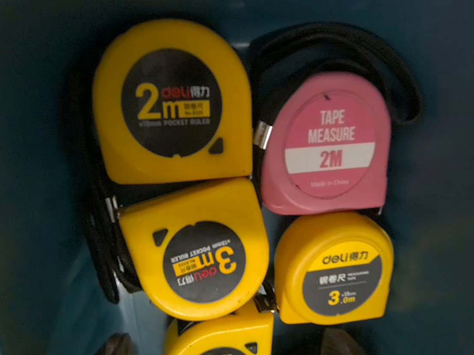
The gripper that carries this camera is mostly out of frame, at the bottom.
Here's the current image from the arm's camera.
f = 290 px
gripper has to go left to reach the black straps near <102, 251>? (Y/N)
Y
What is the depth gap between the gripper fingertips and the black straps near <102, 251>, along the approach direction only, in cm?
Roughly 3cm ahead of the tips.
